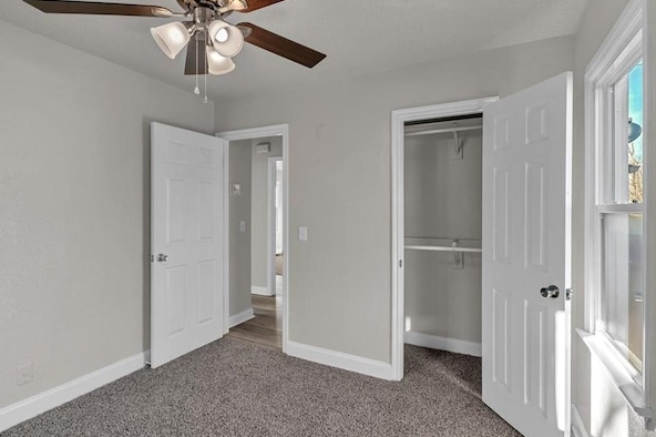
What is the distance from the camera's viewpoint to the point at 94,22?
2.27 m

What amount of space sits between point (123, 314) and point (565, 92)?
345 centimetres

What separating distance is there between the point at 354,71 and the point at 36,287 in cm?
276

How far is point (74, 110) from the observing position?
8.77 feet

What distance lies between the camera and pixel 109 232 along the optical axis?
293 centimetres

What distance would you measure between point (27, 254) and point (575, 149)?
354 cm

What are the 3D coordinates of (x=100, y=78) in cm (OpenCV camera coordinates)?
(-173, -107, 282)

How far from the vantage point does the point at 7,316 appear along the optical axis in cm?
233

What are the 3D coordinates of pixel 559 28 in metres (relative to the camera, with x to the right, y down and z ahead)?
(1.42, -1.17, 2.24)

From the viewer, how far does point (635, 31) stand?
4.55 feet

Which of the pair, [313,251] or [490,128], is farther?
[313,251]

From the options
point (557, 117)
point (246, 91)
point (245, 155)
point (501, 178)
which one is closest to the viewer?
point (557, 117)

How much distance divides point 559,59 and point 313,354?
2938 millimetres

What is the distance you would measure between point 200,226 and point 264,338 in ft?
4.40

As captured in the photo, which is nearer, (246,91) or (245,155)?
(246,91)

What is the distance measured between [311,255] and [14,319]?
2101mm

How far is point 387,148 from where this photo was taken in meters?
2.99

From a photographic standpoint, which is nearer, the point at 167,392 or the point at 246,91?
the point at 167,392

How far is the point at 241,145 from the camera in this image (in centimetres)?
438

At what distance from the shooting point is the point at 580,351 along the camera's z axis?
2.18 m

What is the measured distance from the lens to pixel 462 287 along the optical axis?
357 centimetres

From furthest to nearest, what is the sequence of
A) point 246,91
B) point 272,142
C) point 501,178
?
point 272,142 > point 246,91 > point 501,178

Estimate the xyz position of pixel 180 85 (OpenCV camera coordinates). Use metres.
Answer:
(-1.37, -1.23, 3.44)
